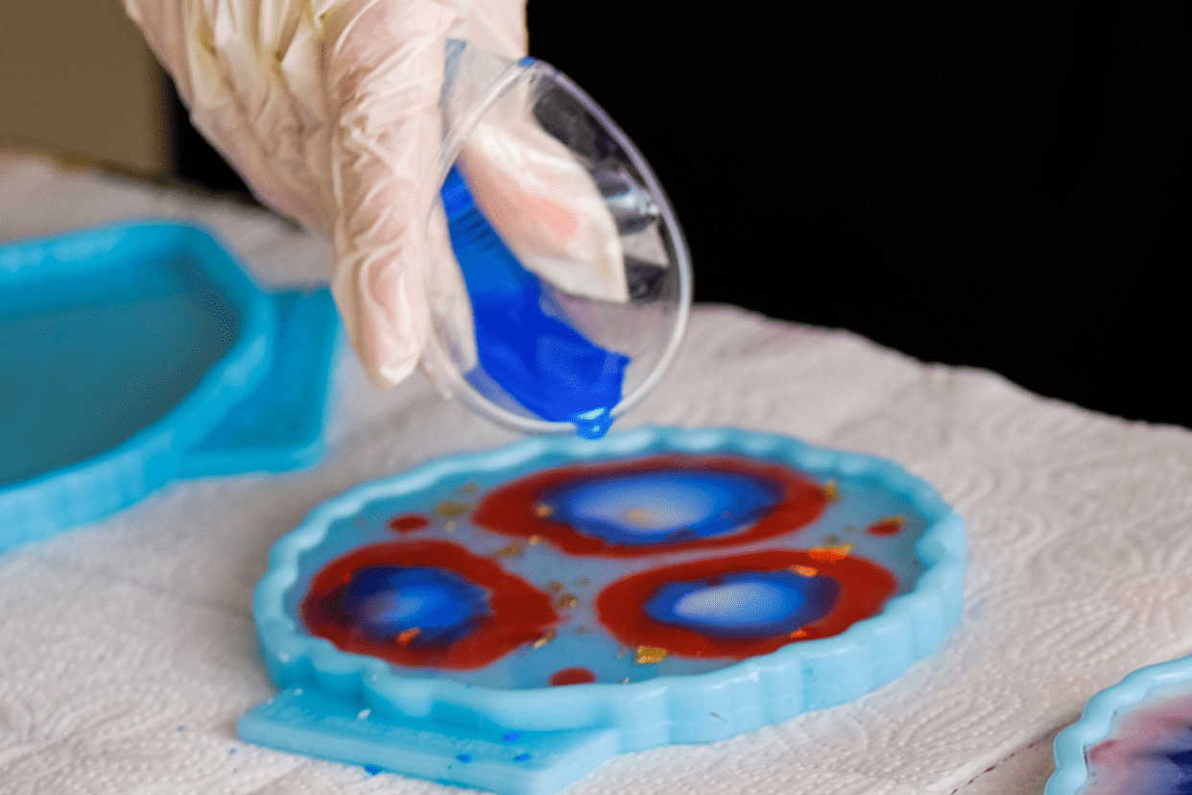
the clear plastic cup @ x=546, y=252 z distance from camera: 52.0cm
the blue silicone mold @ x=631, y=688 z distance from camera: 47.8cm
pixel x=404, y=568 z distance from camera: 53.1cm
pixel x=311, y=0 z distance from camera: 51.6cm
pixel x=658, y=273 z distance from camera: 52.7cm
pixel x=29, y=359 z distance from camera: 64.5cm
